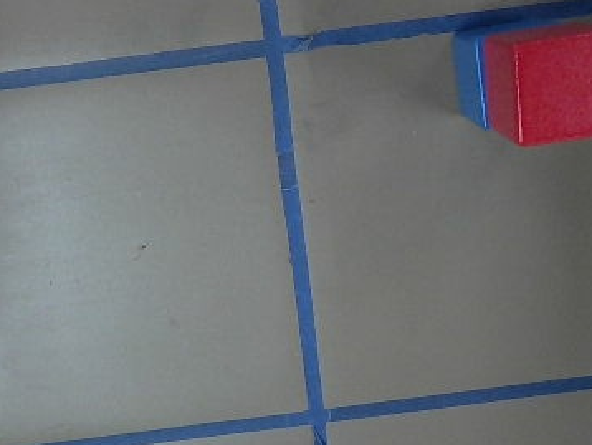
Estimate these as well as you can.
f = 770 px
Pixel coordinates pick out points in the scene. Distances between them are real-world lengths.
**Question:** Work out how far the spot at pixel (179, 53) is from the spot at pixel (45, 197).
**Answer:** ~11.9 cm.

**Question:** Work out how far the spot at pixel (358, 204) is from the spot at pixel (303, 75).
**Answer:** ~8.5 cm.

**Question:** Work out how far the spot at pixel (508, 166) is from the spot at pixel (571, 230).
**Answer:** ~5.9 cm.

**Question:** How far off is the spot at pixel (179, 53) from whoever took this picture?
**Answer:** ~43.8 cm.

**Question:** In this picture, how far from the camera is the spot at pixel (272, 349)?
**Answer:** ~49.4 cm.

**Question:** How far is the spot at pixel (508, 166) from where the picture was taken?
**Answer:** ~46.6 cm.

